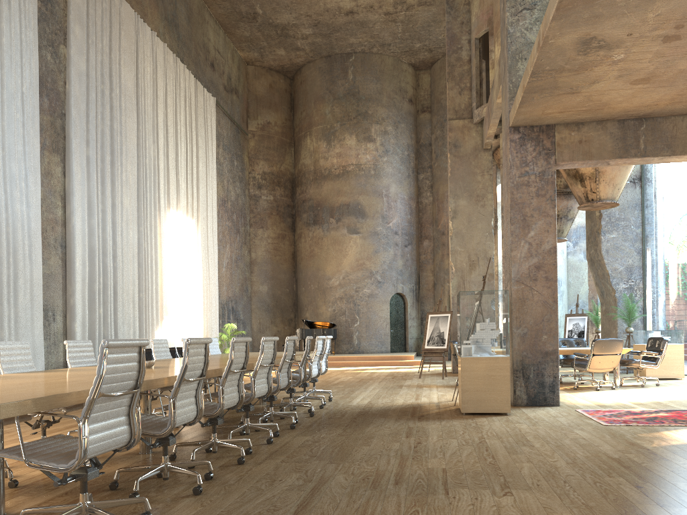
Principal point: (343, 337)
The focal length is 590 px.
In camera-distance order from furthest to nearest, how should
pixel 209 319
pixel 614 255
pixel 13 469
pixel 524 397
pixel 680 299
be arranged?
pixel 680 299 > pixel 209 319 > pixel 614 255 > pixel 524 397 > pixel 13 469

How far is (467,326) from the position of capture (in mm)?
54399

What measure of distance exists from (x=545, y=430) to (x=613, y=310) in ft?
30.9

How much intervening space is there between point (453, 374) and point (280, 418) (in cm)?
825

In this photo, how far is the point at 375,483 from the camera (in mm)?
4056

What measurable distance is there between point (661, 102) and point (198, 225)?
12875 mm

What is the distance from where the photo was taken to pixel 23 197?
9839 millimetres

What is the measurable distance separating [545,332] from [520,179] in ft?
7.02

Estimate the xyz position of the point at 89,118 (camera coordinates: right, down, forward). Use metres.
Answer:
(-5.10, -4.40, 11.84)

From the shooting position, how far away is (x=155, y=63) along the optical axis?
48.5 feet

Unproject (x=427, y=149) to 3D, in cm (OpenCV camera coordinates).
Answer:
(336, -750, 2350)

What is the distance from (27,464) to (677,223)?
33817 mm

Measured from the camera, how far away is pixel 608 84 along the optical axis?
6782mm

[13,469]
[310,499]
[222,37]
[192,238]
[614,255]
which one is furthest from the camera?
[222,37]

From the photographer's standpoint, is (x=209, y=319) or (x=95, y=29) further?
(x=209, y=319)

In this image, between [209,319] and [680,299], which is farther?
[680,299]

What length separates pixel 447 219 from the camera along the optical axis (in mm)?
22360

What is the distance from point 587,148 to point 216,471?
6.55 meters

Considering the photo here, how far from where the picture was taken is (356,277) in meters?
22.0

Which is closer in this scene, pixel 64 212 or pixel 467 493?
pixel 467 493

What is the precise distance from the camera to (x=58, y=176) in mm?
11050

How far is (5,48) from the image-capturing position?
31.3 ft

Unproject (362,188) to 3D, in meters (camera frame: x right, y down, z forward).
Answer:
(0.71, -5.55, 21.95)
